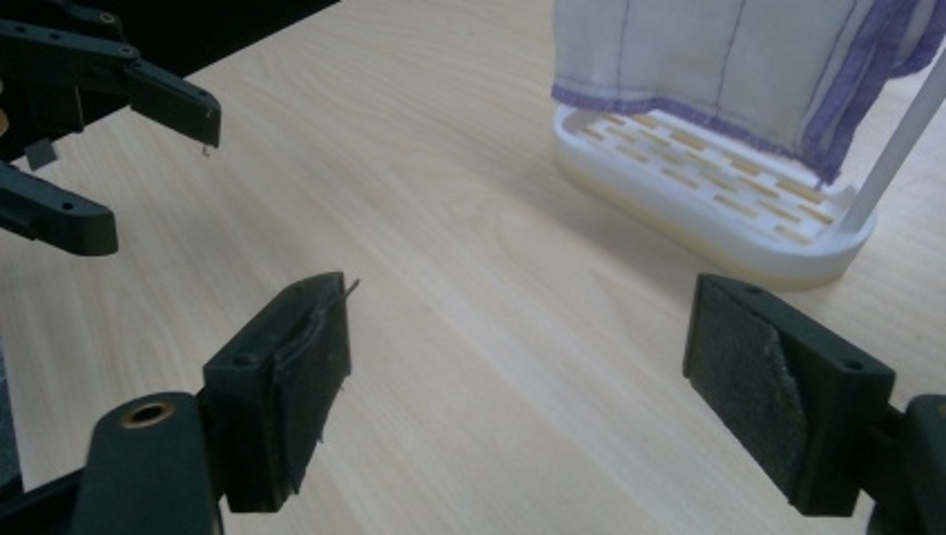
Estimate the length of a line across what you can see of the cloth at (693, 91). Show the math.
True size ~ 12.2 cm
Edges: (552, 91), (880, 91)
Size in the image = 880 - 552 = 328 px
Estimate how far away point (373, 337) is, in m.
0.239
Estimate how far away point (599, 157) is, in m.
0.258
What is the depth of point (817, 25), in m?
0.147
